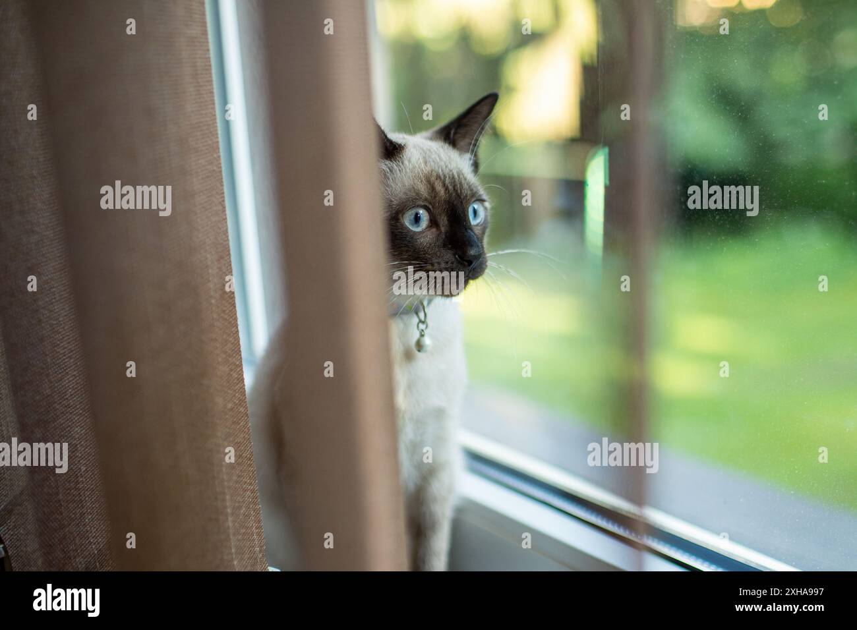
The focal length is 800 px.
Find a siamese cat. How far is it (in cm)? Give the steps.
Pixel: (417, 329)
Endpoints: (287, 566), (479, 99)
Apparent span = sqrt((479 - 287)^2 + (566 - 99)^2) = 505 px
Actual span ≈ 31.0 cm
Depth = focal length * actual span / apparent span = 800 * 31.0 / 505 = 49.1 cm
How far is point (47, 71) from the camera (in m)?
0.394
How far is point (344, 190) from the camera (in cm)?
37.2
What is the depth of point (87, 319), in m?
0.415
